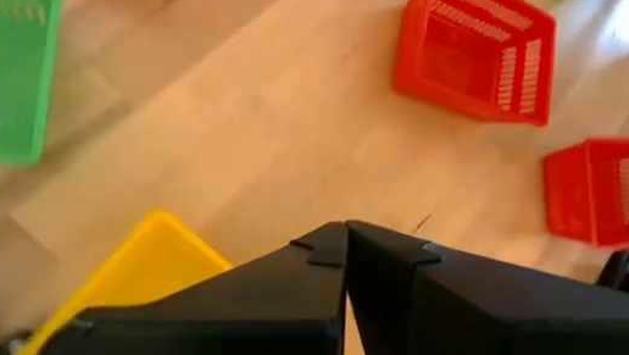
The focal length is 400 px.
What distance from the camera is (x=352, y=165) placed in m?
0.38

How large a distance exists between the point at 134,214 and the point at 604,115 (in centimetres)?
59.7

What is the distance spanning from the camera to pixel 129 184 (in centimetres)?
29.6

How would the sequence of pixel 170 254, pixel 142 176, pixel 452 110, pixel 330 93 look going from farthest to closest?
pixel 452 110
pixel 330 93
pixel 142 176
pixel 170 254

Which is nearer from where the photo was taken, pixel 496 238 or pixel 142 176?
pixel 142 176

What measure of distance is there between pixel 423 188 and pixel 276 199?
162 millimetres

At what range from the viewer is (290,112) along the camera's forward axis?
13.83 inches

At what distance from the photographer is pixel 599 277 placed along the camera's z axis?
525 mm

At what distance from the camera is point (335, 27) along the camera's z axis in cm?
37.0

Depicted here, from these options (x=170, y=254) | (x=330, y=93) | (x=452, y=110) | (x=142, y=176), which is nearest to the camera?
(x=170, y=254)

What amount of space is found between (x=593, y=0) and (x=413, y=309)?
658 millimetres

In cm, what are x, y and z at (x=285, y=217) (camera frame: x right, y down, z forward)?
(-2.6, 3.6, 35.0)

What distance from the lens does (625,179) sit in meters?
0.49

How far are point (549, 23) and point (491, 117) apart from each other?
0.11 m

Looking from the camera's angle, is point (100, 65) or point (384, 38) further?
point (384, 38)

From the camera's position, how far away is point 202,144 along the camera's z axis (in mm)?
320

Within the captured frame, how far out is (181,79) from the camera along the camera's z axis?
31.2cm

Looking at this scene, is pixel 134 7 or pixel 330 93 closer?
pixel 134 7

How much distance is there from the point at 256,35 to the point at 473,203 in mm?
292

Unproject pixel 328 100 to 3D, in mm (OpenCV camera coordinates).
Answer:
(13, -71, 367)

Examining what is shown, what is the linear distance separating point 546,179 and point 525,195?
3.2 centimetres

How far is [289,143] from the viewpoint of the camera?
351 millimetres

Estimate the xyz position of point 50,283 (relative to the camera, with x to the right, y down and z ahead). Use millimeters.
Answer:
(-188, 75, 274)
